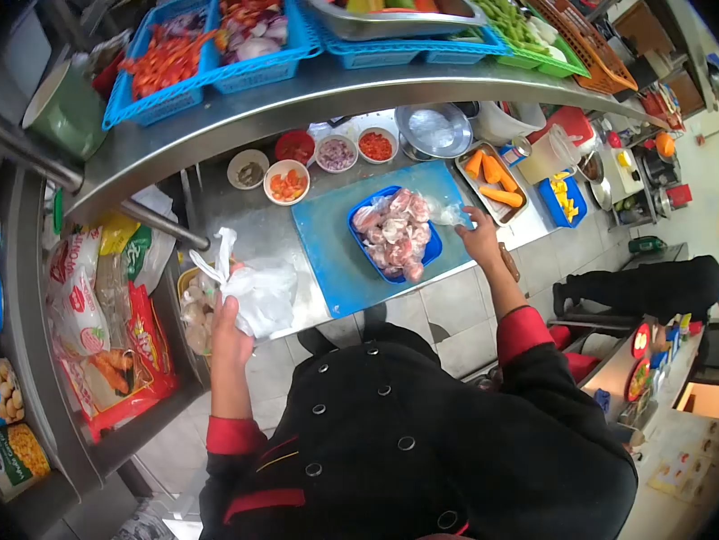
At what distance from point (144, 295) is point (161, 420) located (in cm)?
25.9

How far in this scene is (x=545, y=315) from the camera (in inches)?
69.14

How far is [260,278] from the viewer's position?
1.296 feet

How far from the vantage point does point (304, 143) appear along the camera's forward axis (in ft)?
2.167

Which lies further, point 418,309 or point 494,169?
point 418,309

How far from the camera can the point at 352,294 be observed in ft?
2.170

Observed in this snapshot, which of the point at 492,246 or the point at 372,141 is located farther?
the point at 372,141

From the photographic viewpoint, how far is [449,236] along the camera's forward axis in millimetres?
710

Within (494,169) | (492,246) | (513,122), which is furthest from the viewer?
(494,169)

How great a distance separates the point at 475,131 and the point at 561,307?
1759mm

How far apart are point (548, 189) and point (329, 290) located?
2.560 ft

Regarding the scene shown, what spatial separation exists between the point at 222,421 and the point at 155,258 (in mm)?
347

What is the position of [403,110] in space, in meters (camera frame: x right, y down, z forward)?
(0.106, -0.388, 0.592)

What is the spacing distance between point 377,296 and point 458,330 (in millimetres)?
1151

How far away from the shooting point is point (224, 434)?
1.132 ft

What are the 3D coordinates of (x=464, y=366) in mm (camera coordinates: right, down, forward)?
(668, 610, 1600)

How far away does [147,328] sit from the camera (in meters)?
0.435

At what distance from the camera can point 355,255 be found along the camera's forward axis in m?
0.674

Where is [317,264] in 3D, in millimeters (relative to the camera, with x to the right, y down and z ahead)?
(-99, -14, 659)

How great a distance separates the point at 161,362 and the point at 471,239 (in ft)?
2.240

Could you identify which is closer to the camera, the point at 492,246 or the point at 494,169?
the point at 492,246

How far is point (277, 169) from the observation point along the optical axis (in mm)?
642

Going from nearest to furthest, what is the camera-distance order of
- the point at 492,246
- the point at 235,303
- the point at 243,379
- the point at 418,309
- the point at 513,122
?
the point at 235,303 < the point at 243,379 < the point at 492,246 < the point at 513,122 < the point at 418,309
